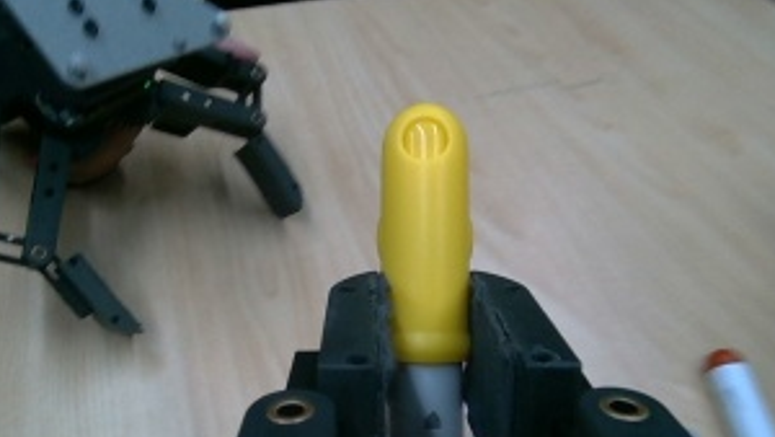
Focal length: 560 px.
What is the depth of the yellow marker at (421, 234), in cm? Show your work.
True size ≈ 1.7 cm
Opposite edges: (378, 234), (471, 234)
Apparent size = 471 - 378 = 93 px
Distance = focal length * true size / apparent size = 560 * 1.7 / 93 = 10.2 cm
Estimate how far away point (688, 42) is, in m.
0.421
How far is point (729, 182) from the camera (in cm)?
32.1
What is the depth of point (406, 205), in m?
0.098
